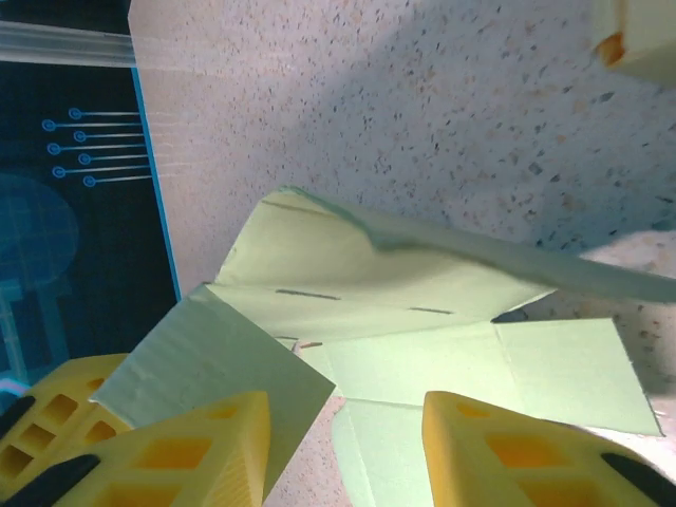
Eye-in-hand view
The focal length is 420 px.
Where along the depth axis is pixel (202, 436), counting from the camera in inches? 2.8 inches
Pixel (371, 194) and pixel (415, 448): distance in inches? 5.3 inches
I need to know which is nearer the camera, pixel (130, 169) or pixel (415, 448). pixel (415, 448)
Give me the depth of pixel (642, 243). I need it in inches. 4.5 inches
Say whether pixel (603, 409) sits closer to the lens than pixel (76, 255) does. yes
